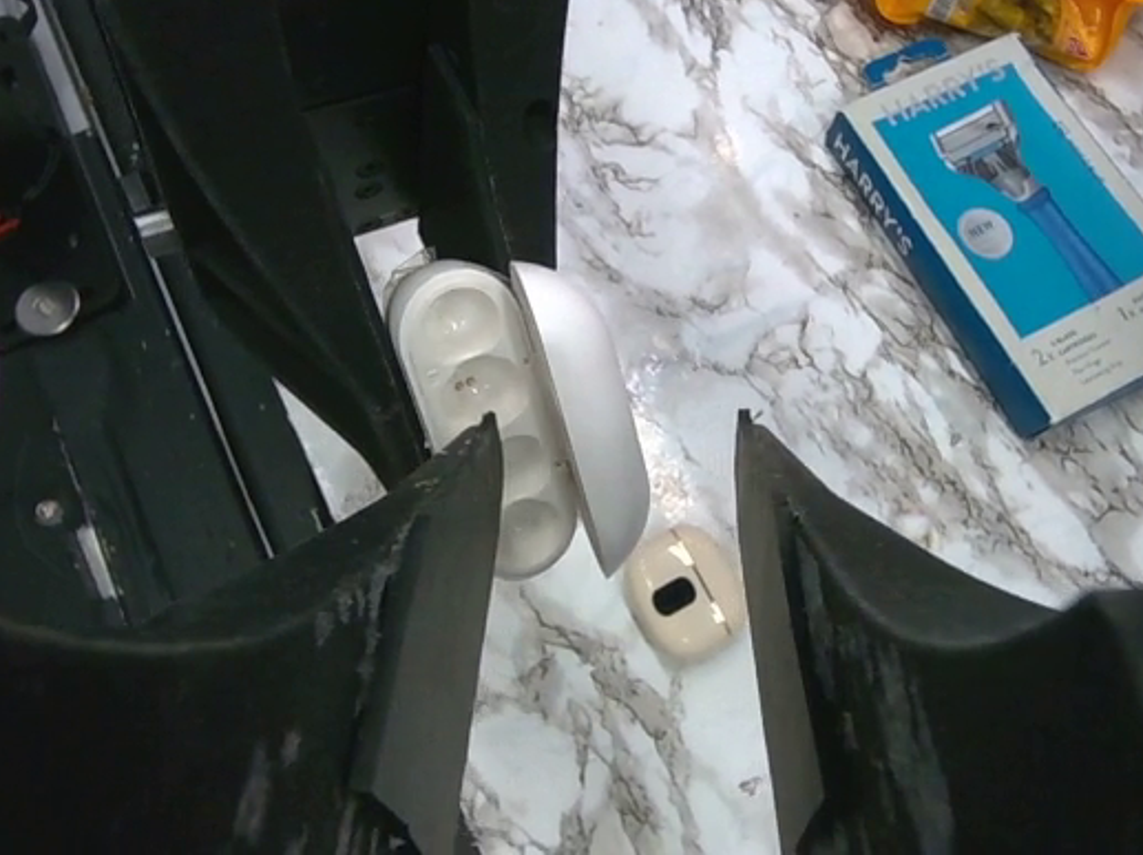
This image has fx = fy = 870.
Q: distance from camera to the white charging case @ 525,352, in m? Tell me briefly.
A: From where the picture was taken, the white charging case @ 525,352 is about 0.167 metres away.
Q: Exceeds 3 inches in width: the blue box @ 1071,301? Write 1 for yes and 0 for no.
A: 1
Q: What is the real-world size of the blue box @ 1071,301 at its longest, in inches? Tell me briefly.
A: The physical length of the blue box @ 1071,301 comes to roughly 7.4 inches.
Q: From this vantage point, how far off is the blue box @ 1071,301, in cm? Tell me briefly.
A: Looking through the camera, the blue box @ 1071,301 is about 41.4 centimetres away.
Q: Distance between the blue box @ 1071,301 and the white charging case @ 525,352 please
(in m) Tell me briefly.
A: The blue box @ 1071,301 and the white charging case @ 525,352 sit about 0.335 metres from each other.
